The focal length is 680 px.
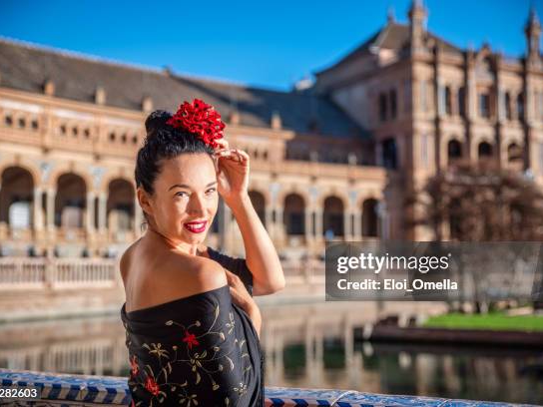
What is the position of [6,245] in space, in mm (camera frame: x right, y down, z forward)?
(-12575, 2013, 32482)

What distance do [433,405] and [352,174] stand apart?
4809cm

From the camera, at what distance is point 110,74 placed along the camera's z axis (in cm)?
4876

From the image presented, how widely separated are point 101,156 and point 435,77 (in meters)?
29.3

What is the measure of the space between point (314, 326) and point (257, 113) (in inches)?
1325

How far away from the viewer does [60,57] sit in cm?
4695

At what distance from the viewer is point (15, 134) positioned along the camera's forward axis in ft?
118

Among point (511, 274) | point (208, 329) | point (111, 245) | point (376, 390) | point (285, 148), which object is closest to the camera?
point (208, 329)

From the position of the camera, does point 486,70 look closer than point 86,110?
No

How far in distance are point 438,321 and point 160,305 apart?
18.9m

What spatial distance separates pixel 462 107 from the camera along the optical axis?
5765 cm

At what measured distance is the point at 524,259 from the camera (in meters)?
22.2

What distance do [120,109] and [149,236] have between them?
43447mm

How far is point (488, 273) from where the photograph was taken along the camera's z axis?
2567 centimetres

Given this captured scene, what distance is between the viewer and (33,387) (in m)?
4.36

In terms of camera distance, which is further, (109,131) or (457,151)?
(457,151)

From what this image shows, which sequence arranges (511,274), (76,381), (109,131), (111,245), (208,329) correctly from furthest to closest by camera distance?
(109,131) → (111,245) → (511,274) → (76,381) → (208,329)

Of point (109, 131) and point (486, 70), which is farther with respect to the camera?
point (486, 70)

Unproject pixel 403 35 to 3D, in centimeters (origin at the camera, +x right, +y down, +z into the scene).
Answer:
(1197, -1522, 6199)

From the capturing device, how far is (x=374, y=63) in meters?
59.4

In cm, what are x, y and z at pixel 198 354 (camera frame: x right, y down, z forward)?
(-29, 59, 269)

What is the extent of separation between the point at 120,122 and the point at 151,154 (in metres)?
43.4

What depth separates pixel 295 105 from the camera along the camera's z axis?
5950 centimetres
